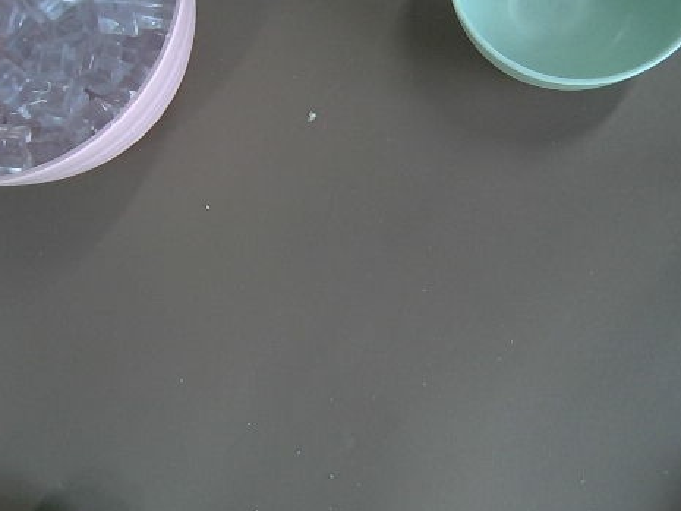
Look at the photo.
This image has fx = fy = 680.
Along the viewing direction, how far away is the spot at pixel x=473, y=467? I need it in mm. That's 375mm.
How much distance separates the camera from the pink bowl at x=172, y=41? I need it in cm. Somewhere near 31.5cm.
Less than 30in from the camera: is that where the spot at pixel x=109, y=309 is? Yes.
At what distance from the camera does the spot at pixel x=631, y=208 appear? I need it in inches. Roughly 14.9in.
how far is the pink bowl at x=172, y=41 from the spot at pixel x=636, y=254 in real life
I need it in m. roughly 0.270m
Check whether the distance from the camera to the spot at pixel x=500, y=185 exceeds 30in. No.
